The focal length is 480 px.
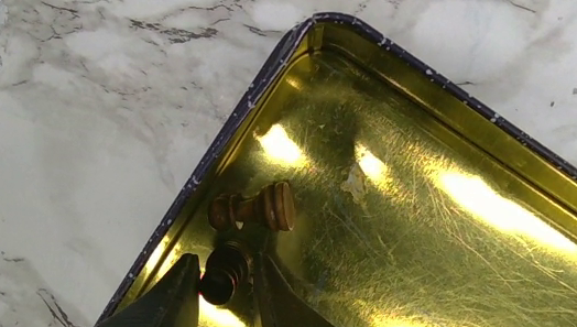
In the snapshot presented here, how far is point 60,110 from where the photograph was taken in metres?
0.17

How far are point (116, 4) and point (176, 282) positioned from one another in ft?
0.34

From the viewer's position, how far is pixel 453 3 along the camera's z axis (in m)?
0.16

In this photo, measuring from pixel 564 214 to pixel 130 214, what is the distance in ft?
0.48

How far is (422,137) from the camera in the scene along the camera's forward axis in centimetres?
16.0

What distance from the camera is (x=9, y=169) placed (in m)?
0.17

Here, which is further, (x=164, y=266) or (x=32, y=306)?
(x=32, y=306)

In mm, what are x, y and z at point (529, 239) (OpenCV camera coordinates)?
(79, 25, 161)

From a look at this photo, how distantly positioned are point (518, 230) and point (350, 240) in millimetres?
54

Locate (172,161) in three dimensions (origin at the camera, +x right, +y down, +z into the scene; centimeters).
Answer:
(-4.2, -0.1, 16.8)

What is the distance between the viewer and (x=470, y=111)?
11.4 cm

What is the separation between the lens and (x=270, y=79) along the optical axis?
0.11 metres

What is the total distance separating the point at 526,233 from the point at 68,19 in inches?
6.78

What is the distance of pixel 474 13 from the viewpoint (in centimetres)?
16.0

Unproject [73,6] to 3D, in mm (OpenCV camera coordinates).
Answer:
(-75, -55, 165)

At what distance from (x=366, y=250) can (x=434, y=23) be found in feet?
0.25

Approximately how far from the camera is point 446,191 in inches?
6.35

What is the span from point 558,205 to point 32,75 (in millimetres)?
185

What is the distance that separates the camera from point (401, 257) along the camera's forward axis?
0.539 feet
